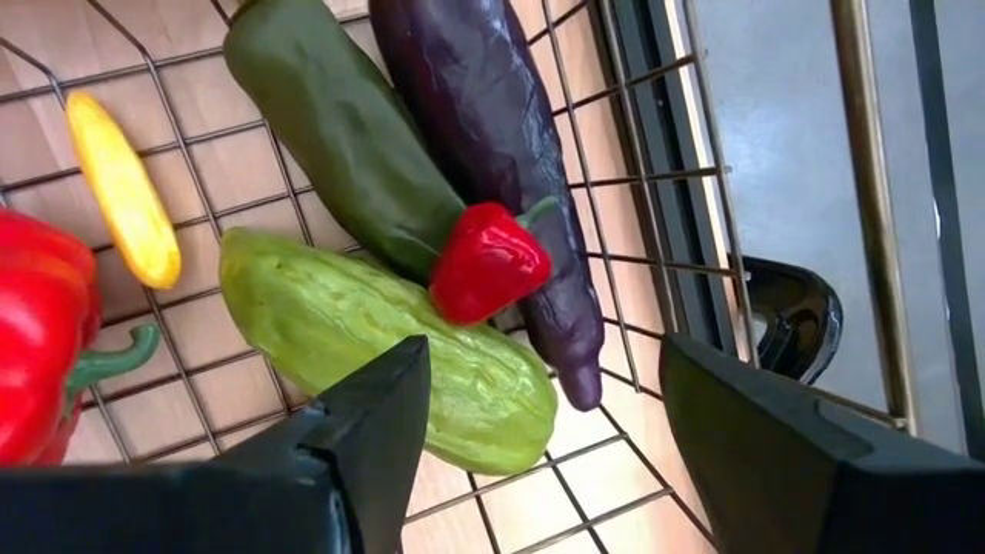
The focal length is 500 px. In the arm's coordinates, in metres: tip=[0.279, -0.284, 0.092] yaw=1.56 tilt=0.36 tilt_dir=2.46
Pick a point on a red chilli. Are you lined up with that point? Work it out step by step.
Red chilli: at (485, 263)
Going straight down, the gripper lands at: (488, 324)
Gap right in the image ≈ -0.004 m
Gap up in the image ≈ 0.019 m
Image right, in the arm's axes = (cos(yaw), sin(yaw)) = (cos(1.56), sin(1.56)) = (0.011, 1.000)
Image up, in the arm's axes = (-sin(yaw), cos(yaw)) = (-1.000, 0.011)
Move = gap right · image right + gap up · image up = -0.004 · (0.011, 1.000) + 0.019 · (-1.000, 0.011) = (-0.019, -0.004) m
New position = tip + move = (0.279, -0.284) + (-0.019, -0.004) = (0.260, -0.288) m
Length of the move = √((-0.019)² + (-0.004)²) = 0.019 m
Lined up (within 0.02 m)? 0.019 < 0.02, so yes
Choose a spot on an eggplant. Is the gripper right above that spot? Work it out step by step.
Eggplant: at (491, 162)
Going straight down, the gripper lands at: (488, 324)
Gap right in the image ≈ 0.001 m
Gap up in the image ≈ 0.050 m
Image right, in the arm's axes = (cos(yaw), sin(yaw)) = (cos(1.56), sin(1.56)) = (0.011, 1.000)
Image up, in the arm's axes = (-sin(yaw), cos(yaw)) = (-1.000, 0.011)
Move = gap right · image right + gap up · image up = 0.001 · (0.011, 1.000) + 0.050 · (-1.000, 0.011) = (-0.050, 0.002) m
New position = tip + move = (0.279, -0.284) + (-0.050, 0.002) = (0.229, -0.282) m
Length of the move = √((-0.050)² + 0.002²) = 0.050 m
Lined up (within 0.02 m)? 0.050 ≥ 0.02, so no
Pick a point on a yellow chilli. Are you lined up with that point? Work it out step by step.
Yellow chilli: at (122, 188)
Going straight down, the gripper lands at: (488, 324)
Gap right in the image ≈ -0.112 m
Gap up in the image ≈ 0.042 m
Image right, in the arm's axes = (cos(yaw), sin(yaw)) = (cos(1.56), sin(1.56)) = (0.011, 1.000)
Image up, in the arm's axes = (-sin(yaw), cos(yaw)) = (-1.000, 0.011)
Move = gap right · image right + gap up · image up = -0.112 · (0.011, 1.000) + 0.042 · (-1.000, 0.011) = (-0.043, -0.112) m
New position = tip + move = (0.279, -0.284) + (-0.043, -0.112) = (0.236, -0.396) m
Length of the move = √((-0.043)² + (-0.112)²) = 0.120 m
Lined up (within 0.02 m)? 0.120 ≥ 0.02, so no
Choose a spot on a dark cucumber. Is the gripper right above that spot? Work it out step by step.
Dark cucumber: at (334, 137)
Going straight down, the gripper lands at: (488, 324)
Gap right in the image ≈ -0.046 m
Gap up in the image ≈ 0.057 m
Image right, in the arm's axes = (cos(yaw), sin(yaw)) = (cos(1.56), sin(1.56)) = (0.011, 1.000)
Image up, in the arm's axes = (-sin(yaw), cos(yaw)) = (-1.000, 0.011)
Move = gap right · image right + gap up · image up = -0.046 · (0.011, 1.000) + 0.057 · (-1.000, 0.011) = (-0.058, -0.045) m
New position = tip + move = (0.279, -0.284) + (-0.058, -0.045) = (0.221, -0.329) m
Length of the move = √((-0.058)² + (-0.045)²) = 0.073 m
Lined up (within 0.02 m)? 0.073 ≥ 0.02, so no
